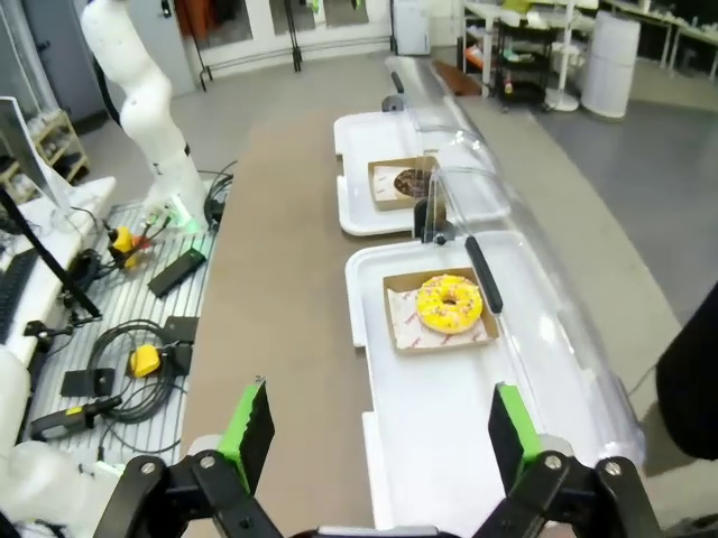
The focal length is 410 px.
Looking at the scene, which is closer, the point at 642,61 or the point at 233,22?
the point at 233,22

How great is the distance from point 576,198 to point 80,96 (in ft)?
14.745

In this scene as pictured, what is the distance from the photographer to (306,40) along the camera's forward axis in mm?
3613

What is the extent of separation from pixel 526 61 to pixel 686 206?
5.128 feet

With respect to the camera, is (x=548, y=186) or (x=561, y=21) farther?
(x=561, y=21)

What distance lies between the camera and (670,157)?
2.306m

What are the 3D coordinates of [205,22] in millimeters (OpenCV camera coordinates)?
(-1488, -2481, 3201)

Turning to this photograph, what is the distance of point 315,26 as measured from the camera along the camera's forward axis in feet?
11.516

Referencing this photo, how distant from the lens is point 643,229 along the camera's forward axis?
185.5 cm

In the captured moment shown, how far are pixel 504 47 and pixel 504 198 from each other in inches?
114.04

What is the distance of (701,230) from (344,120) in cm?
224.3

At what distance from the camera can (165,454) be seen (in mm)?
619

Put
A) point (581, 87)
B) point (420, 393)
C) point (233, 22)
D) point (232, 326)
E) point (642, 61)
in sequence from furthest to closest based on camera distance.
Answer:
1. point (642, 61)
2. point (233, 22)
3. point (581, 87)
4. point (232, 326)
5. point (420, 393)

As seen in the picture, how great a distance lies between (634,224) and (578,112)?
1402 mm

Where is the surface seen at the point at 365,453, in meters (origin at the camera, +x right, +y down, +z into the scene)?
(0.007, 0.211, 0.463)

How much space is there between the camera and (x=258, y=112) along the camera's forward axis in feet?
9.706

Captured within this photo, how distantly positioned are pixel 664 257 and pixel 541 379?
1.838 meters

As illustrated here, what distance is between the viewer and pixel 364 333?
0.552 meters

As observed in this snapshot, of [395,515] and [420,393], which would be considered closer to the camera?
[395,515]

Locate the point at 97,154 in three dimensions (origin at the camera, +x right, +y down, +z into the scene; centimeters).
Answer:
(-236.5, -112.8, 301.9)

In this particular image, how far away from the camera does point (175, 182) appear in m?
0.940

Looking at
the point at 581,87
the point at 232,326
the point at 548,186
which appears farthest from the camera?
the point at 581,87

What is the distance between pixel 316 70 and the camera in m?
3.470
